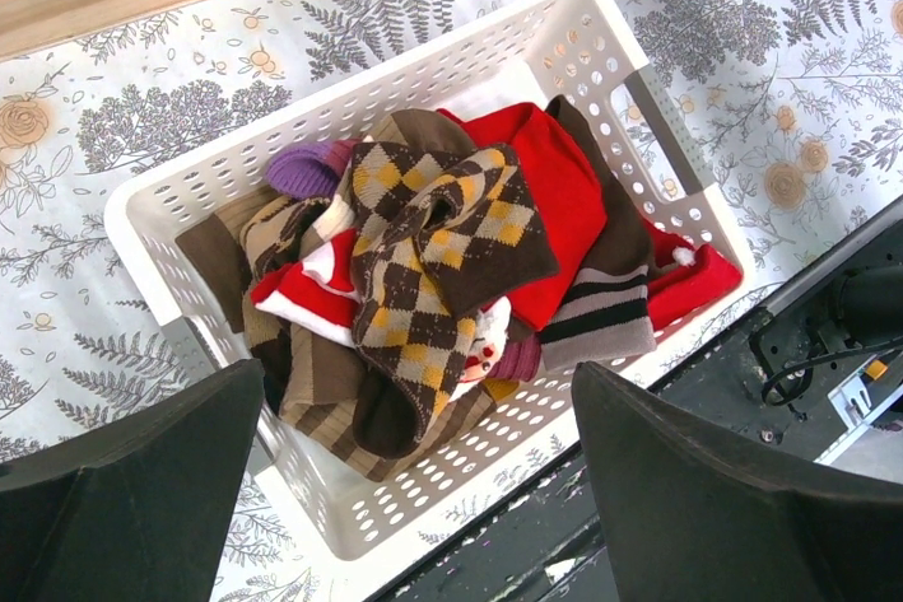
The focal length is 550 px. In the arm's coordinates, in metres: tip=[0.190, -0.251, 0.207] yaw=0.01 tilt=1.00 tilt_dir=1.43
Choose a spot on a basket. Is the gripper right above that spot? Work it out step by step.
Basket: at (553, 45)
Spot straight below the gripper: (361, 367)
Error right in the picture ≈ 0.124 m
Error up in the picture ≈ 0.209 m
Picture right, in the arm's axes = (cos(yaw), sin(yaw)) = (cos(0.01), sin(0.01)) = (1.000, 0.010)
Picture up, in the arm's axes = (-sin(yaw), cos(yaw)) = (-0.010, 1.000)
Move = error right × picture right + error up × picture up = 0.124 × (1.000, 0.010) + 0.209 × (-0.010, 1.000) = (0.122, 0.210) m
New position = tip + move = (0.190, -0.251) + (0.122, 0.210) = (0.312, -0.041) m
Distance to move = √(0.122² + 0.210²) = 0.243 m
Lined up (within 0.02 m)? 0.243 ≥ 0.02, so no
